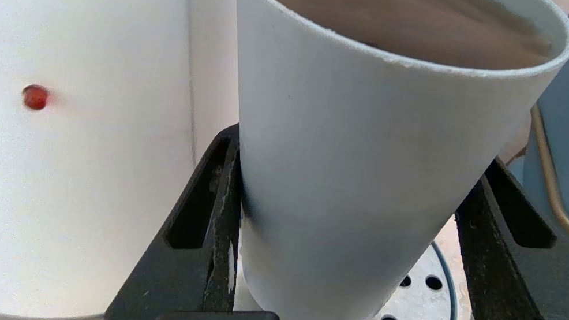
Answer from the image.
In the depth comparison of the drip tray @ x=422, y=308 and the cup @ x=376, y=140, the closer one is the cup.
In the depth comparison of the spot at x=217, y=263 and the spot at x=379, y=292, the closer one is the spot at x=217, y=263.
In the depth comparison of the spot at x=34, y=153 and the spot at x=145, y=296, the closer one is the spot at x=145, y=296.
In the depth comparison of the spot at x=175, y=164 and the spot at x=285, y=281, the closer one is the spot at x=285, y=281.
From the cup @ x=376, y=140 to the spot at x=34, y=153 it is 10.6 cm.
